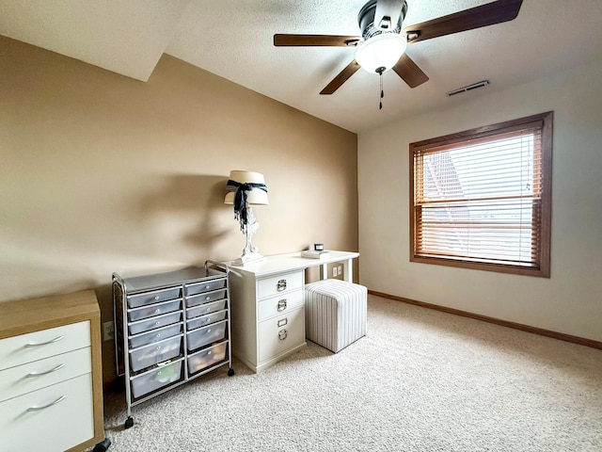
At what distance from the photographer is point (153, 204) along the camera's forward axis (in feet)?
5.99

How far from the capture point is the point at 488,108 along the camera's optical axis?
2520mm

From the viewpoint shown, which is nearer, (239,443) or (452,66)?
(239,443)

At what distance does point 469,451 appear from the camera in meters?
1.15

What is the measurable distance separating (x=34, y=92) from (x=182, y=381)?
2.03 m

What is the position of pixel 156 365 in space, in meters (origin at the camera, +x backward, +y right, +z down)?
(-1.45, -0.90, 0.87)

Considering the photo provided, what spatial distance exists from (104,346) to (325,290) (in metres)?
1.73

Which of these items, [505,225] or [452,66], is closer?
[452,66]

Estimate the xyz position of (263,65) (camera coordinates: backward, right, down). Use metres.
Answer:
(-1.99, -0.32, -1.37)

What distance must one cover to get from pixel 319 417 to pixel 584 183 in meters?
2.94

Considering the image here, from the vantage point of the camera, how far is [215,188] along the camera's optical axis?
2.17 m

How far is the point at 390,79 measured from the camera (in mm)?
2193

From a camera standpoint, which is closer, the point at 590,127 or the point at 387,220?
the point at 590,127

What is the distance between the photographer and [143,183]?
1.78 m

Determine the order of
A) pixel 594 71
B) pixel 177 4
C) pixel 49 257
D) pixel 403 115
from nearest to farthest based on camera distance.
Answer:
pixel 177 4, pixel 49 257, pixel 594 71, pixel 403 115

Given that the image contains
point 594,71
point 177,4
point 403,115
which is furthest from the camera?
point 403,115

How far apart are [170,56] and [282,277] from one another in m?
2.02

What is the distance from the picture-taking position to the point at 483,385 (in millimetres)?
1617

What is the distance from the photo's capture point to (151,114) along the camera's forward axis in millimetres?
1826

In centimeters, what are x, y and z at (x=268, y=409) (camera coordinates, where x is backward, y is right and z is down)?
(-143, -20, 113)

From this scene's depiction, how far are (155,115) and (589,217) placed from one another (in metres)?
3.81

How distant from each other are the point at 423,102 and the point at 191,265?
9.92 feet

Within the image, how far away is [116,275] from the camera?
154cm
